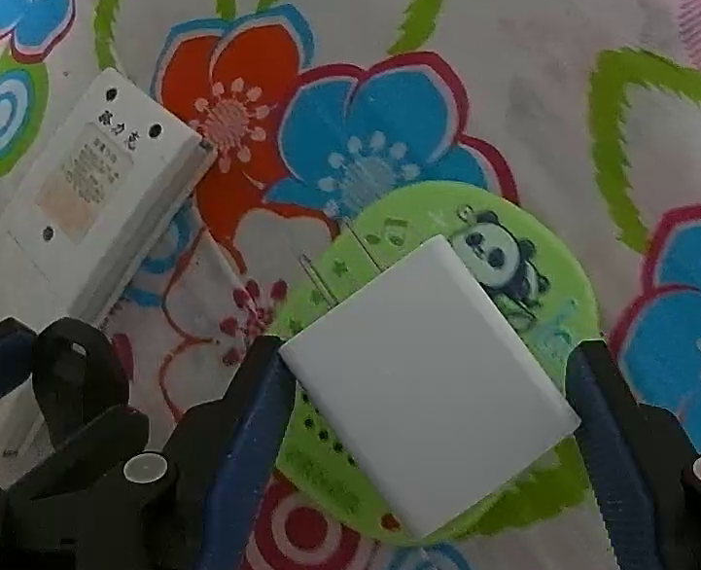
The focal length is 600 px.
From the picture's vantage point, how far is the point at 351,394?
11.0 centimetres

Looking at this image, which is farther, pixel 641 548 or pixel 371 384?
pixel 371 384

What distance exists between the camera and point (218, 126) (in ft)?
0.58

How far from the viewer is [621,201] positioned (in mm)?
148

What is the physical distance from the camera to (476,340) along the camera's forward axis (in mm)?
107

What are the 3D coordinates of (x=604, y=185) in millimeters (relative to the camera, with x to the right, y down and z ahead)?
(68, -26, 150)

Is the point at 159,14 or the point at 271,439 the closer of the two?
the point at 271,439

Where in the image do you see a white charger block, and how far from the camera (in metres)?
(432, 387), 0.107 metres

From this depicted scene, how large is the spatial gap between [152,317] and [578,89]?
5.57 inches

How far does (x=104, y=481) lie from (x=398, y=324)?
0.192 feet

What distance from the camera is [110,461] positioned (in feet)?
0.39

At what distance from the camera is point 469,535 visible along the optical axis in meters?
0.15

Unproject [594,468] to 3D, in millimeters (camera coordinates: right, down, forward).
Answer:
(42, 34, 98)

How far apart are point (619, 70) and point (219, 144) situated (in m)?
0.12

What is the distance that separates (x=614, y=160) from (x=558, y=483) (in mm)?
89

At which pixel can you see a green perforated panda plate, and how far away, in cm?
(505,251), 14.6 cm

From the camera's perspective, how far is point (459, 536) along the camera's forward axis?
14.7 centimetres

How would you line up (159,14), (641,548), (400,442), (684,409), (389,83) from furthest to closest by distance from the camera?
(159,14) → (389,83) → (684,409) → (400,442) → (641,548)

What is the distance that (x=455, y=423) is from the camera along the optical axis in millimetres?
105
